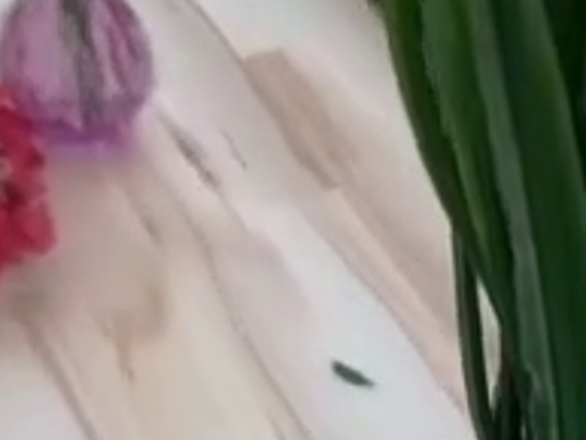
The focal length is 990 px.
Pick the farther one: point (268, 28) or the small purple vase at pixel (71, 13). point (268, 28)
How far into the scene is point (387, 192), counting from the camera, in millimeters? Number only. 468
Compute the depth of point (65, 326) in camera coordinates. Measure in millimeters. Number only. 399
